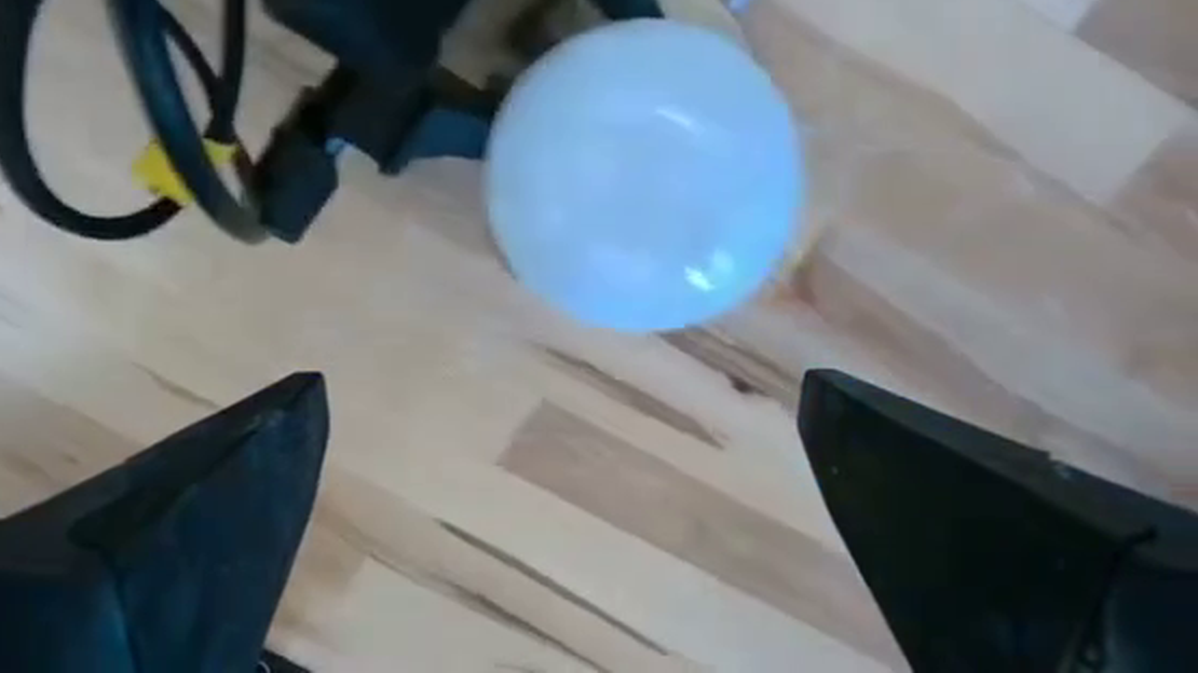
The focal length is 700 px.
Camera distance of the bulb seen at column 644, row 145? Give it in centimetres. 12.1 centimetres or so.
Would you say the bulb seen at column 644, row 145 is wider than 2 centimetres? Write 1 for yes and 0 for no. 1
